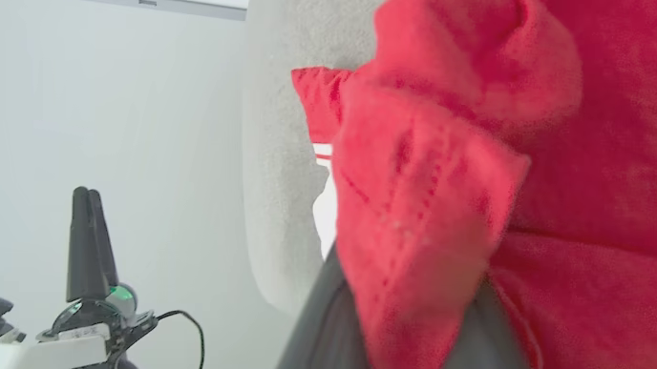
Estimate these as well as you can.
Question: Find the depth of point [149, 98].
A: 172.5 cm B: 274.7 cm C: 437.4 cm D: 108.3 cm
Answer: D

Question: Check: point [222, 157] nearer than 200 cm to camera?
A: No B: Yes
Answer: B

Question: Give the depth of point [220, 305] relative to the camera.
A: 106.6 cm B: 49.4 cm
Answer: A

